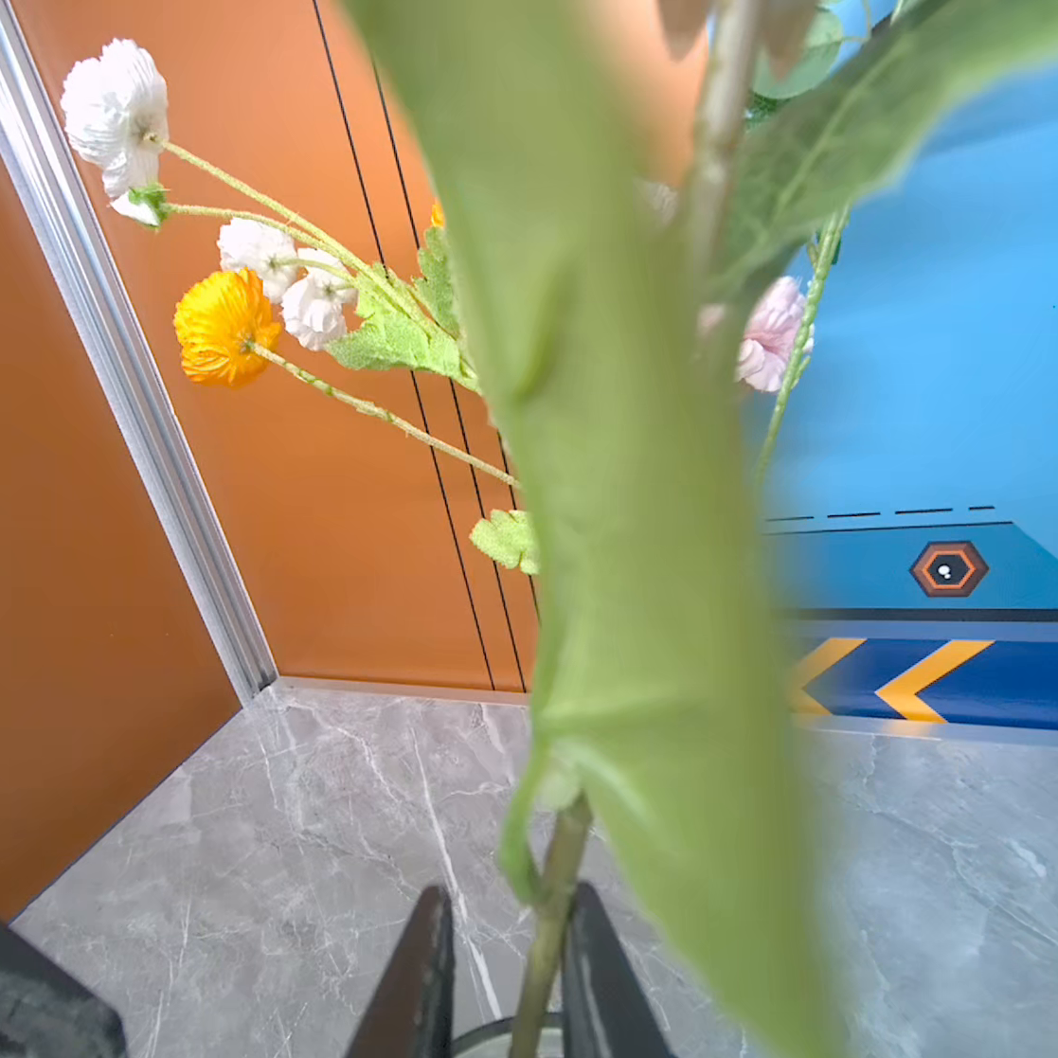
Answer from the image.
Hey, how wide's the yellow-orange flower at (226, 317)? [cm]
~5.4 centimetres
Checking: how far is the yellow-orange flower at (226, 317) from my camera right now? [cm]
~34.0 centimetres
